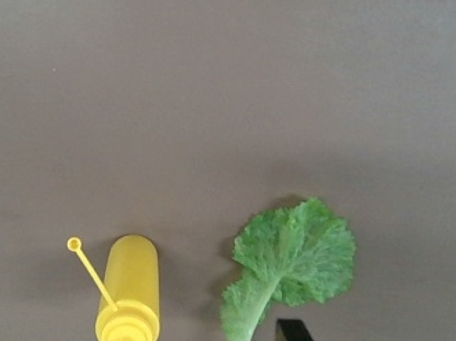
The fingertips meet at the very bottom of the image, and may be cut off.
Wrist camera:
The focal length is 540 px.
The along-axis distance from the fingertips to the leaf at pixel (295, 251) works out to three hundred thirty-three millimetres.
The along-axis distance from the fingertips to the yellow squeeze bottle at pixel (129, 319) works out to two hundred nine millimetres.
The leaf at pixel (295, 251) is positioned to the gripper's right.
